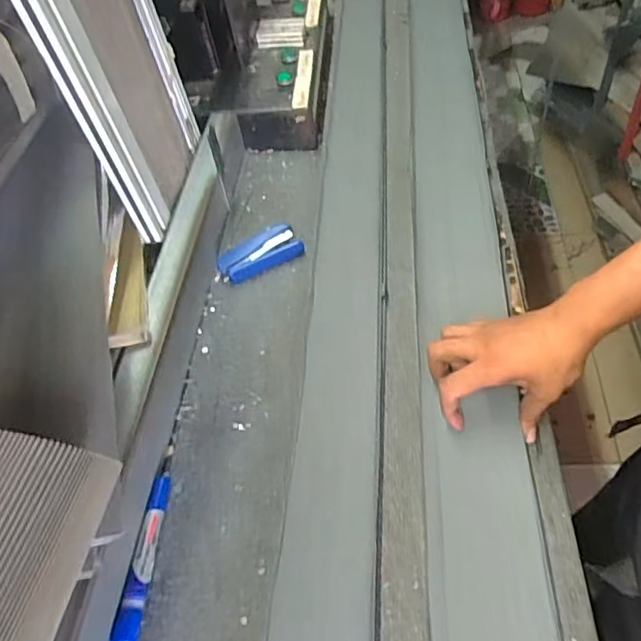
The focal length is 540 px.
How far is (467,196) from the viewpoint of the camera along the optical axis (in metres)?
1.004

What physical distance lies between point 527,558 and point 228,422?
0.316 m

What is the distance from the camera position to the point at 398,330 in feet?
2.095

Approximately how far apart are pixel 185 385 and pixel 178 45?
1.742 ft

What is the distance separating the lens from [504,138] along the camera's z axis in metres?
2.041

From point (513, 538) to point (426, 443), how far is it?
0.114 m

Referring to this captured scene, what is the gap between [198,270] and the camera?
2.353 feet

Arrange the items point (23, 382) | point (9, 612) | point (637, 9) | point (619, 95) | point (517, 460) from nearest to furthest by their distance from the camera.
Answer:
1. point (9, 612)
2. point (23, 382)
3. point (517, 460)
4. point (637, 9)
5. point (619, 95)

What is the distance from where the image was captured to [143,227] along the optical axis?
649 mm

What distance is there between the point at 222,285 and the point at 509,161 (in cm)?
164.9

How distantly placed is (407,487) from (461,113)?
2.414 feet

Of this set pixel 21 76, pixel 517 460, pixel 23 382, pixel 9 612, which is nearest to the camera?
pixel 9 612

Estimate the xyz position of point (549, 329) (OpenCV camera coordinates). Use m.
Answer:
(0.212, 0.007, 0.484)

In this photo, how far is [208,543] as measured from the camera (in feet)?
1.795

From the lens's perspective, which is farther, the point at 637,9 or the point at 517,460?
the point at 637,9

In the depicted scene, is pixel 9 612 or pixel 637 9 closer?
pixel 9 612

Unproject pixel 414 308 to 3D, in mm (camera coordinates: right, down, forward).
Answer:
(117, -19, 656)

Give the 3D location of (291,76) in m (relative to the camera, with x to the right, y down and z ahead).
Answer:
(-0.047, -0.402, 0.837)

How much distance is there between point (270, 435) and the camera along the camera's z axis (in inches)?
23.27

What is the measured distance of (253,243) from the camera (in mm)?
720

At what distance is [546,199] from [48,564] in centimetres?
191.5

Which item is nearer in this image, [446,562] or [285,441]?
[446,562]

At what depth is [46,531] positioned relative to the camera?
1.158ft
